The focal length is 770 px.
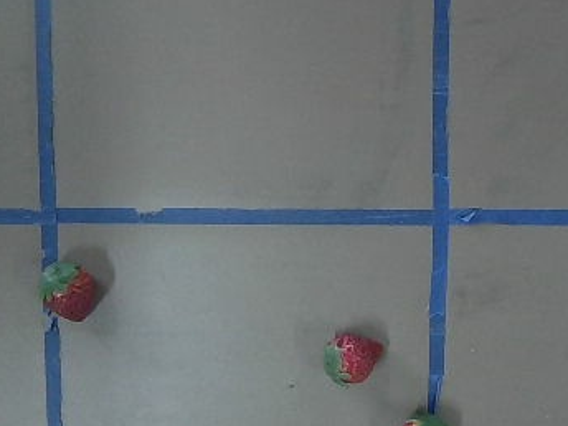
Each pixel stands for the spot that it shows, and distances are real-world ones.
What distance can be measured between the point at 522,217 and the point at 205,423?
0.241m

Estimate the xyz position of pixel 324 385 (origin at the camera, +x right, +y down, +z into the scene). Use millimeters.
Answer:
(26, 110, 488)

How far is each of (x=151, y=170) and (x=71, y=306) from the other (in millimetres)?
94

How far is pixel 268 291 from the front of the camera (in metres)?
0.487

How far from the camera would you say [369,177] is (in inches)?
18.68

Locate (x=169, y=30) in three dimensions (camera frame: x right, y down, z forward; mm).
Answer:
(-69, -111, 482)

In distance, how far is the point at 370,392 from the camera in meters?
0.485

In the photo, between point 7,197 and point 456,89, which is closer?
point 456,89

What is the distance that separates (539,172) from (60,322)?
315 mm

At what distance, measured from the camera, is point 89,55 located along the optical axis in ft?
1.602

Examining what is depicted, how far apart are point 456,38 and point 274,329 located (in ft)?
0.700

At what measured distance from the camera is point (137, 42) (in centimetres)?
48.5

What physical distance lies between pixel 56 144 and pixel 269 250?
146mm

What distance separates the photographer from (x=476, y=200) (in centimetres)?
46.8

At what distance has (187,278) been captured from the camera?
0.492 metres

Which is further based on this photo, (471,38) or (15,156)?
(15,156)

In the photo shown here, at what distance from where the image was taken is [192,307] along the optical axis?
493 millimetres

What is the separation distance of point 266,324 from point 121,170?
0.131m

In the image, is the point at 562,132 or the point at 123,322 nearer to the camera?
the point at 562,132

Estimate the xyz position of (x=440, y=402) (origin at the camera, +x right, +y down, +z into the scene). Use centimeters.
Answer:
(10.0, 12.1, 48.1)

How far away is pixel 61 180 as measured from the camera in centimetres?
49.6
